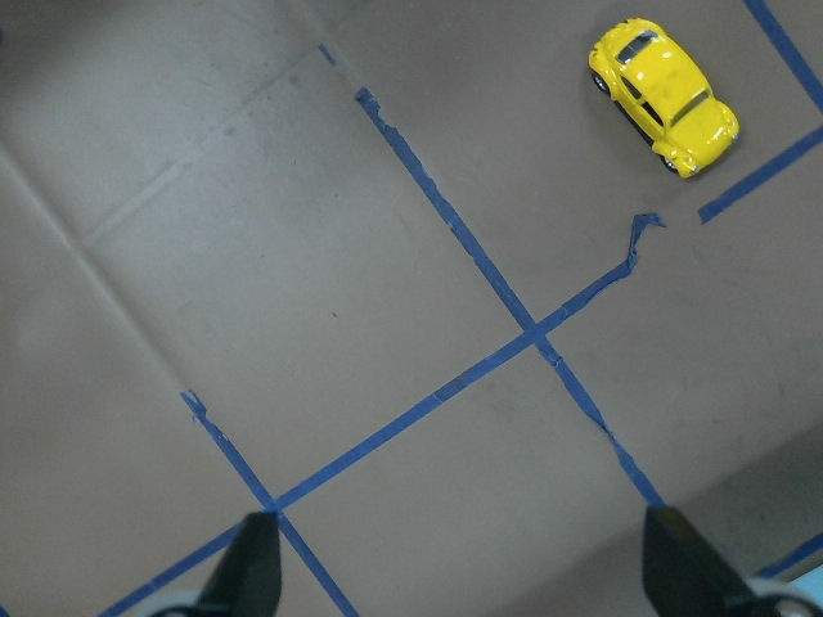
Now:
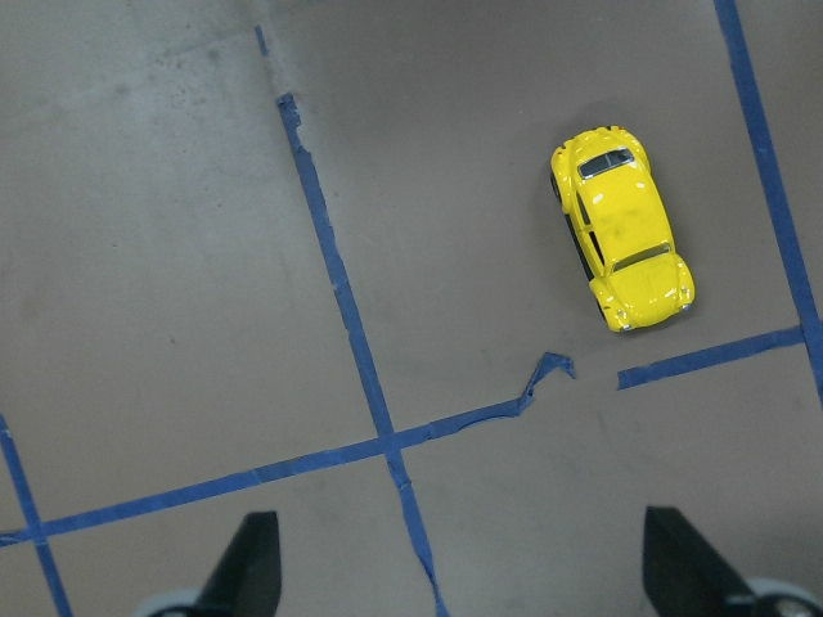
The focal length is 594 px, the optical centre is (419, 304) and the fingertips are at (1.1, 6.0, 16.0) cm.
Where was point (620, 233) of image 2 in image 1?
[668, 93]
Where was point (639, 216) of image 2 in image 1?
[678, 75]
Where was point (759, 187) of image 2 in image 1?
[756, 25]
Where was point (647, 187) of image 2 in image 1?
[674, 52]
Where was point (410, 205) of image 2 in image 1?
[488, 139]
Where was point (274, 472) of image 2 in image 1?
[450, 390]
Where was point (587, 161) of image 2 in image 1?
[620, 51]
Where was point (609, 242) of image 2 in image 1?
[662, 104]
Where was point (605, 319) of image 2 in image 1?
[674, 170]
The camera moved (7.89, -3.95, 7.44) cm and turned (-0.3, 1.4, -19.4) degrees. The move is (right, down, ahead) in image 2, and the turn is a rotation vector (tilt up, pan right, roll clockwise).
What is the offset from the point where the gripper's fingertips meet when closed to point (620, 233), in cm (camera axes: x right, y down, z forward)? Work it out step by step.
Match in image 1: (668, 93)
Lens distortion: small
Corrected for the turn = (668, 93) rotated by (0.3, -1.4, 19.4) degrees = (707, 183)
Disparity in x = 707 - 620 = 87 px
Pixels from centre = 707 - 419 = 288 px
Depth = (focal length * move right - pixels from centre * move ahead) / disparity = (594 * 7.89 - 288 * 7.44) / 87 = (4686.66 - 2142.72) / 87 = 2543.94 / 87 = 29.2 cm
Right of the camera = (x - centre x) * depth / focal length = (620 - 419) * 29.2 / 594 = 9.9 cm
Down from the camera = (y - centre y) * depth / focal length = (233 - 304) * 29.2 / 594 = -3.5 cm
Offset = (right, down, depth) - fingertips = (9.9, -3.5, 29.2) - (1.1, 6.0, 16.0) = (8.8, -9.5, 13.2) cm
Is that point where the fingertips would close? no
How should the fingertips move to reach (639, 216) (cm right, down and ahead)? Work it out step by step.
Match in image 1: (678, 75)
Lens distortion: small
Corrected for the turn = (678, 75) rotated by (0.3, -1.4, 19.4) degrees = (723, 170)
Disparity in x = 723 - 639 = 84 px
Pixels from centre = 723 - 419 = 304 px
Depth = (focal length * move right - pixels from centre * move ahead) / disparity = (594 * 7.89 - 304 * 7.44) / 84 = (4686.66 - 2261.76) / 84 = 2424.9 / 84 = 28.9 cm
Right of the camera = (x - centre x) * depth / focal length = (639 - 419) * 28.9 / 594 = 10.7 cm
Down from the camera = (y - centre y) * depth / focal length = (216 - 304) * 28.9 / 594 = -4.3 cm
Offset = (right, down, depth) - fingertips = (10.7, -4.3, 28.9) - (1.1, 6.0, 16.0) = (9.6, -10.3, 12.9) cm
Is that point where the fingertips would close? no
